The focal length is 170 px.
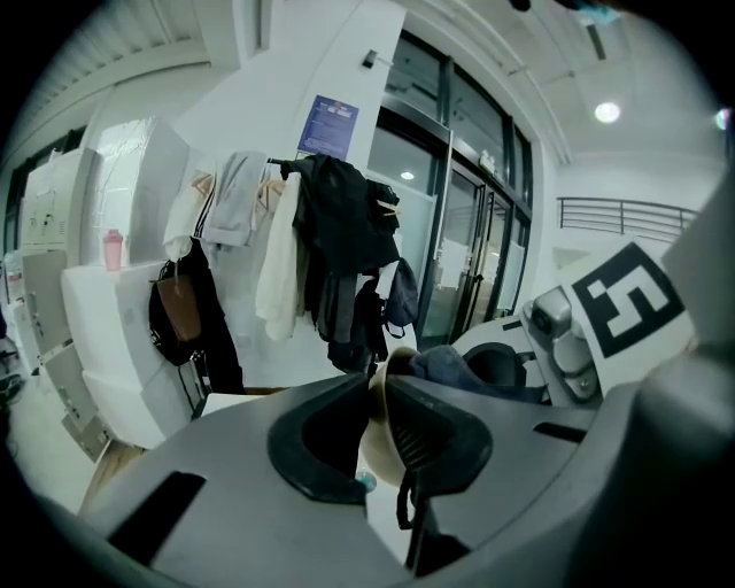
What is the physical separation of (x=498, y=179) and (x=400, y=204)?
1787 millimetres

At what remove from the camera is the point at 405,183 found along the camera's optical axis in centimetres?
155.2

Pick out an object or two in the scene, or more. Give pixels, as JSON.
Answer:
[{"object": "cream bowl", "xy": [383, 447]}]

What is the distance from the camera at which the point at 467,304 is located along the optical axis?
2.15 metres

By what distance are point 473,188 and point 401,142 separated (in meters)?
1.14

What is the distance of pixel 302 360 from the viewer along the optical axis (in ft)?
3.67

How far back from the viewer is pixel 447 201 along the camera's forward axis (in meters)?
1.63

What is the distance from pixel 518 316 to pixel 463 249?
2181 mm

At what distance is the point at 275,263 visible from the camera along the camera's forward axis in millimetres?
563

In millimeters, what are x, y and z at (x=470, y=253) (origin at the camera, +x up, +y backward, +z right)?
(487, -2053, 1288)

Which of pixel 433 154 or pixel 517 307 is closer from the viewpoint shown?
pixel 433 154

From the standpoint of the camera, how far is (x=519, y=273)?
9.230ft

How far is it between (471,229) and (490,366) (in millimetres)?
2378

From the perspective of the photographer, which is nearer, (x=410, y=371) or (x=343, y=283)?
(x=410, y=371)

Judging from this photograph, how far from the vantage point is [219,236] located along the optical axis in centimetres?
52.7

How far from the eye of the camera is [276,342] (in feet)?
3.35

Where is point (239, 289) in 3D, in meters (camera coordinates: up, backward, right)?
(0.004, -0.867, -0.764)
